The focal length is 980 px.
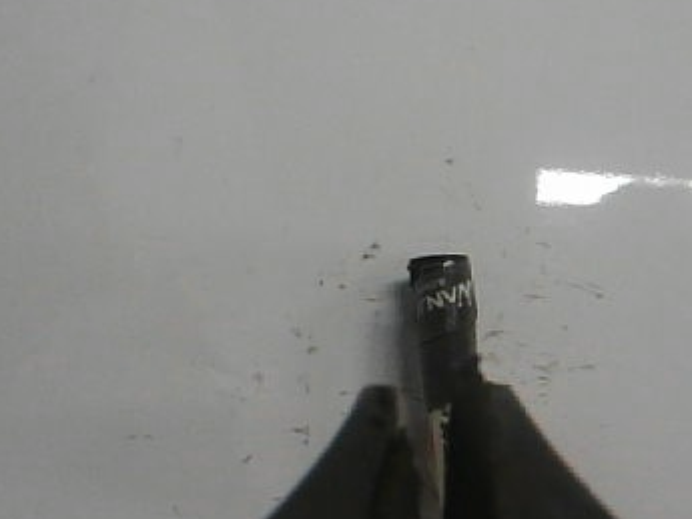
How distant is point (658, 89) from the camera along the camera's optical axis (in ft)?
1.075

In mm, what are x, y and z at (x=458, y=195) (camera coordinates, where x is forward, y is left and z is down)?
(337, -39, -22)

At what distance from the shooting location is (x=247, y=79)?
1.131 feet

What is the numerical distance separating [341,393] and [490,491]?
0.825ft

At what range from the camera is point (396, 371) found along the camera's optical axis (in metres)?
0.342

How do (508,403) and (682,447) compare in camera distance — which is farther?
(682,447)

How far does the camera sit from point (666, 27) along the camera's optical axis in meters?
0.326

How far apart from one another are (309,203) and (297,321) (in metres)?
0.041

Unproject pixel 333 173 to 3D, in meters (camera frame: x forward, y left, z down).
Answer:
(0.342, 0.004, -0.030)

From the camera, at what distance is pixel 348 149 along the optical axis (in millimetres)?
341

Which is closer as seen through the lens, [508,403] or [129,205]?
[508,403]

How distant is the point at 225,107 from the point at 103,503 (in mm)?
143

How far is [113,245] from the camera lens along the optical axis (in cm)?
35.2

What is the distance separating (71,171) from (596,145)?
0.598 ft

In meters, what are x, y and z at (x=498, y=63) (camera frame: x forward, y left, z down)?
(0.334, -0.052, -0.068)

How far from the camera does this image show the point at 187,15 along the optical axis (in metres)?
0.347

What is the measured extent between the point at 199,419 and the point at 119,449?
0.029 meters

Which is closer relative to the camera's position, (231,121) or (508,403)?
(508,403)

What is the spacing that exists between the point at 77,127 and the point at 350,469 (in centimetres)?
27.9

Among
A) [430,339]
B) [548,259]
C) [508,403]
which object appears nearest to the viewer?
[508,403]

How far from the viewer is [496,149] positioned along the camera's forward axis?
1.099ft

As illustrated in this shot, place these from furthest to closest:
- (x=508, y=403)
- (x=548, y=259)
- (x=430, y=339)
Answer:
1. (x=548, y=259)
2. (x=430, y=339)
3. (x=508, y=403)

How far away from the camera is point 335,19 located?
0.340m
